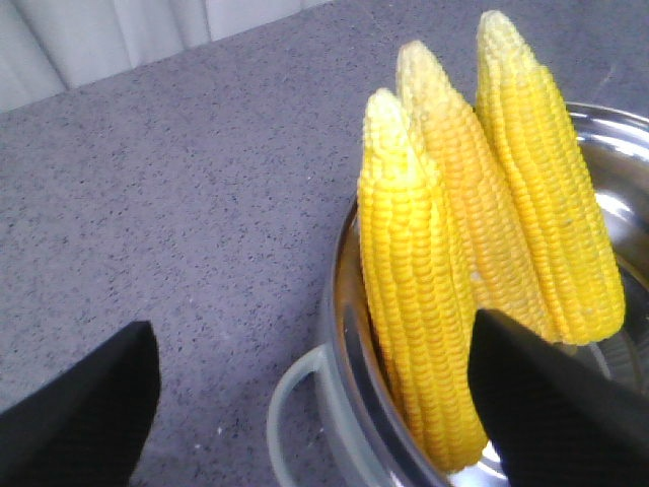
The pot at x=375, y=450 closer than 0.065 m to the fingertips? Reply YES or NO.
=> NO
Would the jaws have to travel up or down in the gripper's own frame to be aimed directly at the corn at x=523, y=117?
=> It's up in the gripper's frame.
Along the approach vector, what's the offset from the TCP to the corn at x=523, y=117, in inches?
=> 5.7 in forward.
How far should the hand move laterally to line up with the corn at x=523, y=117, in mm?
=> About 105 mm to the right.
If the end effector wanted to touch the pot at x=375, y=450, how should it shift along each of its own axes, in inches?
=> The gripper should go 1.0 in to the right, 3.3 in down and 2.0 in forward.
